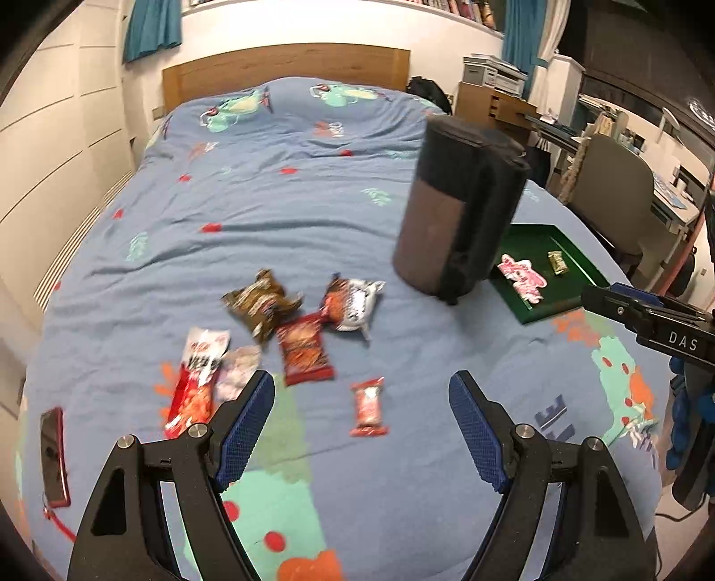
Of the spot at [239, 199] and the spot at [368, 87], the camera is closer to the spot at [239, 199].
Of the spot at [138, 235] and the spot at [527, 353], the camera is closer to the spot at [527, 353].
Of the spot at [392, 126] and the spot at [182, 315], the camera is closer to the spot at [182, 315].
